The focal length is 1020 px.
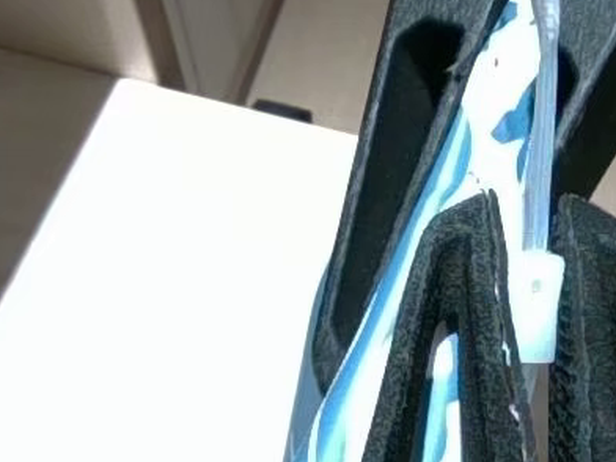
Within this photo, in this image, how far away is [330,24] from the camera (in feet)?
4.971

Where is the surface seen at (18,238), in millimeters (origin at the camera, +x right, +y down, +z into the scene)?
(-101, 3, 379)

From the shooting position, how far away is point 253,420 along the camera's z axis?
337mm

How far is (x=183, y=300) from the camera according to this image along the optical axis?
1.185 feet

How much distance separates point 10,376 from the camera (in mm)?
352

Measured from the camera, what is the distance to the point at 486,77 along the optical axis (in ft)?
0.451

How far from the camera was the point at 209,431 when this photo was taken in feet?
1.103

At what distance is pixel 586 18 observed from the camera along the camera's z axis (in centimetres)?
14.2

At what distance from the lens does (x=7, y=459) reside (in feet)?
1.105

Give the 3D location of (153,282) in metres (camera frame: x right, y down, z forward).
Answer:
(-0.052, 0.018, 0.366)

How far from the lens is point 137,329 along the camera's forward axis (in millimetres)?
357
